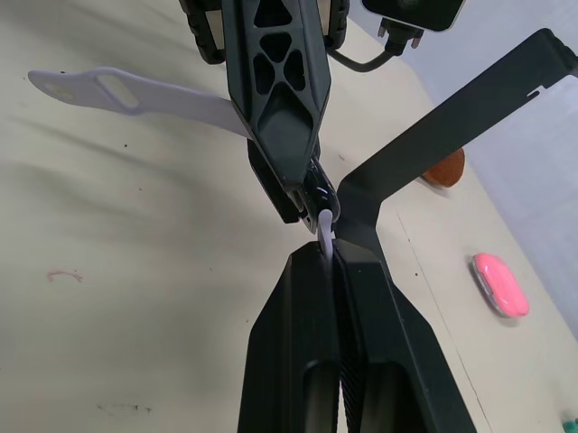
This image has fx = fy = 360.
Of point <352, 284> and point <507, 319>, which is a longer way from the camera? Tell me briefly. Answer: Of point <352, 284> and point <507, 319>, the more distant from the viewpoint is point <507, 319>.
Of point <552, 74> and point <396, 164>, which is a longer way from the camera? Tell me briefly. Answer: Of point <552, 74> and point <396, 164>, the more distant from the viewpoint is point <396, 164>.
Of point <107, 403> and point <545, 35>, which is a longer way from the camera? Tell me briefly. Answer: Of point <107, 403> and point <545, 35>, the more distant from the viewpoint is point <545, 35>.
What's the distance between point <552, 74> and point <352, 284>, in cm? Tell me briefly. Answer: The distance from point <552, 74> to point <352, 284> is 24 cm.
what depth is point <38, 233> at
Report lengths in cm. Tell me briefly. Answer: From the viewpoint of this photo, point <38, 233> is 16 cm away.
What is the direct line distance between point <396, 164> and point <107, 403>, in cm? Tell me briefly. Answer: Point <396, 164> and point <107, 403> sit about 26 cm from each other.
